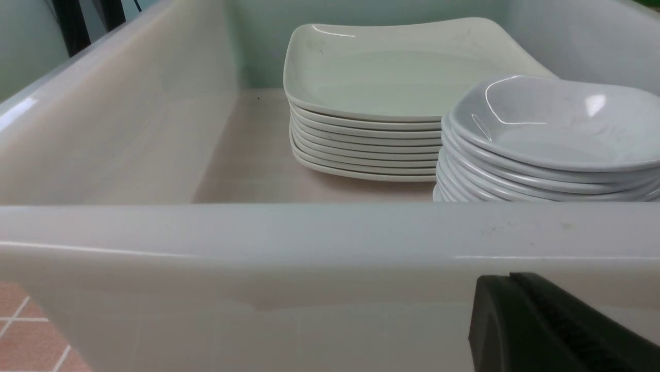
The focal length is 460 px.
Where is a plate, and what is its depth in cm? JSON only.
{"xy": [390, 73], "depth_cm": 50.0}
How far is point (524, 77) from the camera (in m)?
0.339
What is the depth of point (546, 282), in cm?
10.9
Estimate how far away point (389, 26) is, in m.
0.557
